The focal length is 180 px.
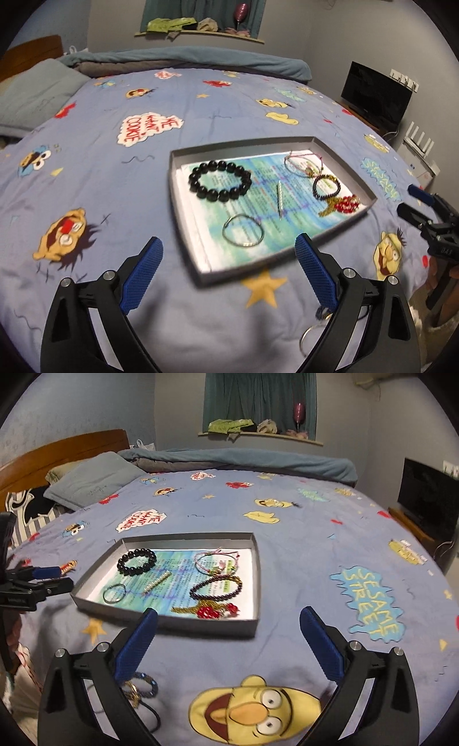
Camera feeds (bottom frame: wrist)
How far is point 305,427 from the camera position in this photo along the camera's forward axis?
1.799 m

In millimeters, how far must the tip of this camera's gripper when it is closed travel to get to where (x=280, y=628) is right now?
99

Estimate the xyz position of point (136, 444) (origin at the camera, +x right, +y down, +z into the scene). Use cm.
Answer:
(-108.1, -140.1, 157.2)

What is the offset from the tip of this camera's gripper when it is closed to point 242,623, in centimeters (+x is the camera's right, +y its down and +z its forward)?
(1.4, 2.5, 4.0)

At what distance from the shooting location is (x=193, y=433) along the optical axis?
6.155ft

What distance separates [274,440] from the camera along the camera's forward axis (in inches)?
70.79

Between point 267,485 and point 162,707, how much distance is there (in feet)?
2.790

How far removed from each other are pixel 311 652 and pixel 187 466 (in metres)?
1.261

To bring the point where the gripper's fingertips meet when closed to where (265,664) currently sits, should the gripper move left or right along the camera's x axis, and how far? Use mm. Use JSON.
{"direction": "right", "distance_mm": 37}

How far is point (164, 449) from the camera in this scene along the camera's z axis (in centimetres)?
203.6

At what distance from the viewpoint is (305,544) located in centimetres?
34.9

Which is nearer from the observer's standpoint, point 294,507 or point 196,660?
point 196,660

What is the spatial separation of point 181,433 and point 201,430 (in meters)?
0.301

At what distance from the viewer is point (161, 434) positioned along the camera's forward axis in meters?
1.895

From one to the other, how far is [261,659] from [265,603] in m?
0.084

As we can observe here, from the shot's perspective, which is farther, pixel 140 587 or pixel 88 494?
pixel 88 494

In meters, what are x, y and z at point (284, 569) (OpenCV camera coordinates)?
(0.095, 0.013, 0.285)

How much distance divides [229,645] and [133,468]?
4.511 ft

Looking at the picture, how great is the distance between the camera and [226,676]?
6.02 inches

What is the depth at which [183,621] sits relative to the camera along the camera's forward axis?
177 millimetres

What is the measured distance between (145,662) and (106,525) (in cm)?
50.0

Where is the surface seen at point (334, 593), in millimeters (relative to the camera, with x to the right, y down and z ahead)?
(167, 51, 234)

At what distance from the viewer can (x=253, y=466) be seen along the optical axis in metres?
1.051

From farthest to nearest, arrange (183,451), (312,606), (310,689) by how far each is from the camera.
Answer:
(183,451) → (312,606) → (310,689)

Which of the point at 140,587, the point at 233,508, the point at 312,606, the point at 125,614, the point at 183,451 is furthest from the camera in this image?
the point at 183,451

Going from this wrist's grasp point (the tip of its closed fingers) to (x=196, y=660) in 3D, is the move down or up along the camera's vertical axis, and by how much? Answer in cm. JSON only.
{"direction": "down", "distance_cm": 7.0}

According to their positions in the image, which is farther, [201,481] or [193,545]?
[201,481]
